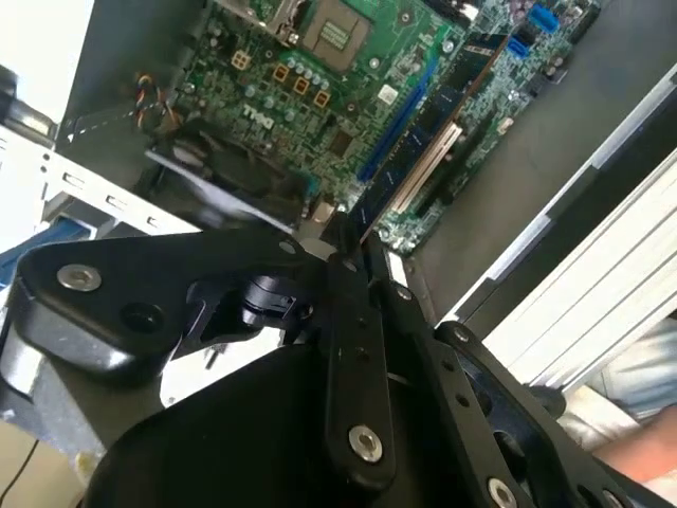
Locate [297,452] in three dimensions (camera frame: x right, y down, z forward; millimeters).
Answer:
(-6, 31, 65)

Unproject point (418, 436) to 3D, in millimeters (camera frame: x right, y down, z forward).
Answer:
(15, 34, 77)

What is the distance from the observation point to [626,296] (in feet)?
1.453

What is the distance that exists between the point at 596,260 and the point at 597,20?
0.223 meters

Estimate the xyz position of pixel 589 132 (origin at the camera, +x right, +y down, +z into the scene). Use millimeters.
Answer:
(154, -74, 253)

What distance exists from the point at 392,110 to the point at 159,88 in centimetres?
18.3

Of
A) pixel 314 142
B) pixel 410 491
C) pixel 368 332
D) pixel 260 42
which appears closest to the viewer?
pixel 410 491

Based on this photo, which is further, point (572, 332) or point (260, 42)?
point (572, 332)

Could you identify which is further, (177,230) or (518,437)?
(177,230)

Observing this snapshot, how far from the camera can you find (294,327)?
112 millimetres

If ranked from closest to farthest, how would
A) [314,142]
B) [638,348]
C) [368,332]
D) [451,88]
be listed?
[368,332]
[451,88]
[314,142]
[638,348]

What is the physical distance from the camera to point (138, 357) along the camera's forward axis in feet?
0.210

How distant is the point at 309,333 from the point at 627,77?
260mm

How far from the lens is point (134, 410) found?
0.214 feet

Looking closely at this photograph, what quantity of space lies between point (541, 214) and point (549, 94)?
14.9 cm

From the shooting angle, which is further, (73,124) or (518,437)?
(73,124)

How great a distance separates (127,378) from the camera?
6.6cm

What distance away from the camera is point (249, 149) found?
30.5cm

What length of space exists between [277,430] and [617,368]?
0.869 meters

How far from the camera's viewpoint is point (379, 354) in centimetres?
8.5

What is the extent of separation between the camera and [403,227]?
38.7cm

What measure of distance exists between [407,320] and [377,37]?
0.274 metres

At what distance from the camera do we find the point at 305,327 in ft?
0.354
